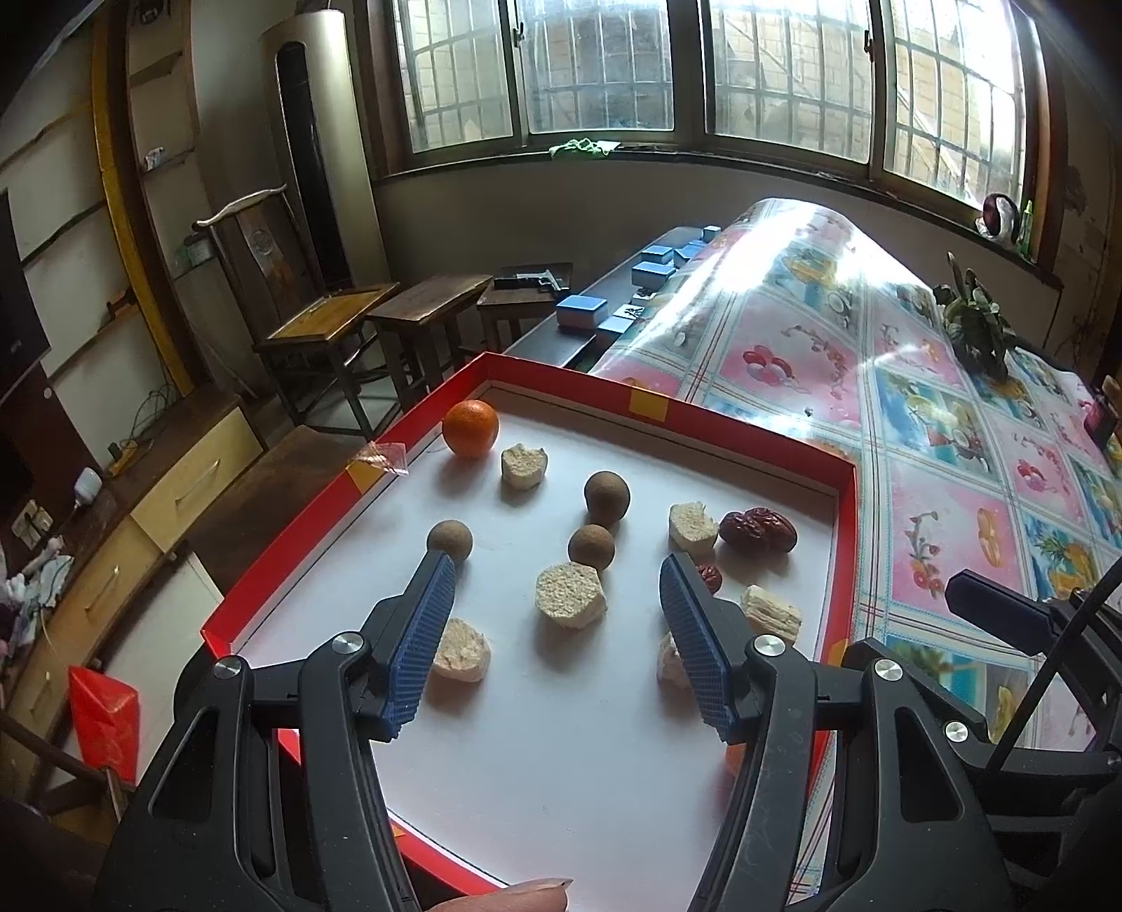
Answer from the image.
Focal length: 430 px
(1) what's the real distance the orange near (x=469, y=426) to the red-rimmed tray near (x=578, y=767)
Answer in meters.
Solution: approx 0.186 meters
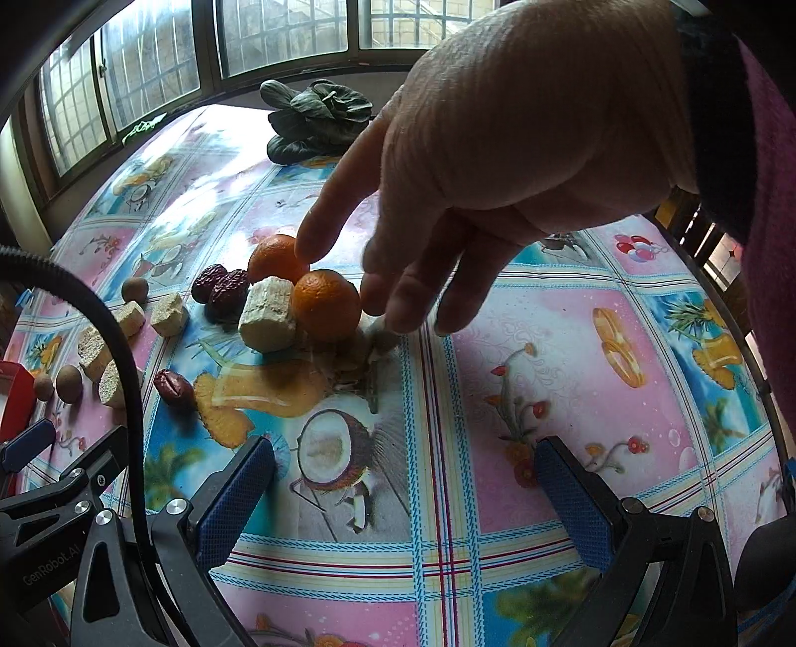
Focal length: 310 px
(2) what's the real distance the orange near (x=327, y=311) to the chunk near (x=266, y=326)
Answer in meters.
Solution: approx 0.029 meters
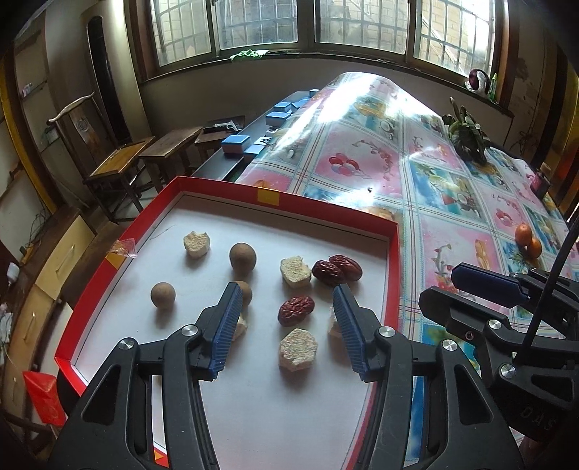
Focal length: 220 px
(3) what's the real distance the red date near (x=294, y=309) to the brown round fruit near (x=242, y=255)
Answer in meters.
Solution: approx 0.062 meters
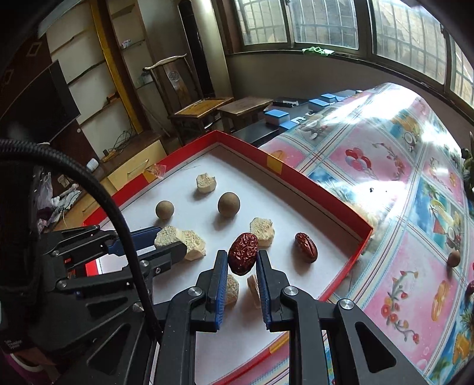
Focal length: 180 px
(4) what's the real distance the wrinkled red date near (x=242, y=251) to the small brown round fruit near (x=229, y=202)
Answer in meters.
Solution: approx 0.078 meters
